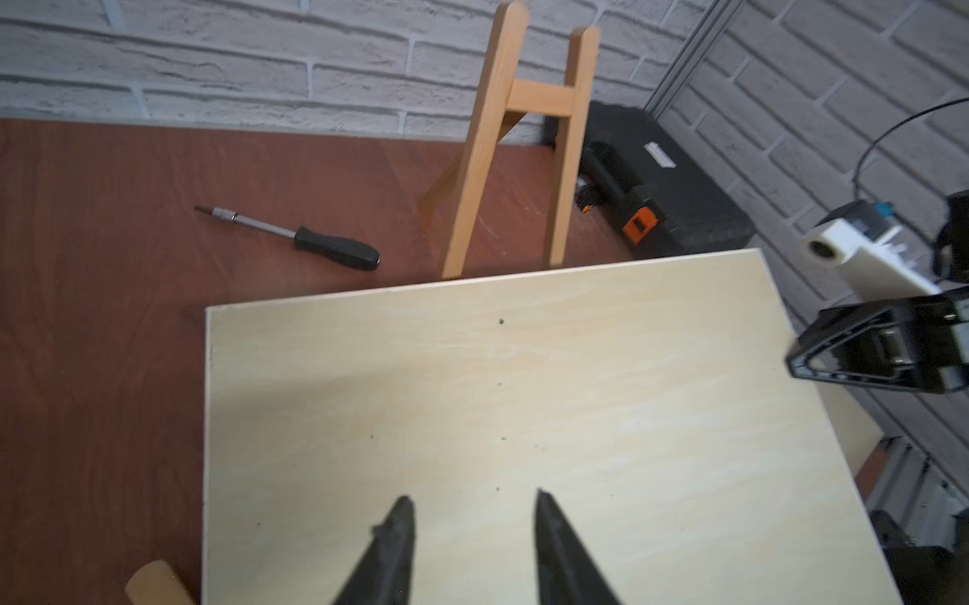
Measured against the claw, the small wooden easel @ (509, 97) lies right.
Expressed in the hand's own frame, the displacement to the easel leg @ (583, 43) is 3.1 inches right, 5.5 inches up and 9.6 inches forward.
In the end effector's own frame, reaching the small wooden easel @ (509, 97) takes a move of 0.9 inches right, 4.2 inches up and 8.5 inches forward.
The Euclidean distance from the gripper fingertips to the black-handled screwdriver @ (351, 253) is 12.5 inches.
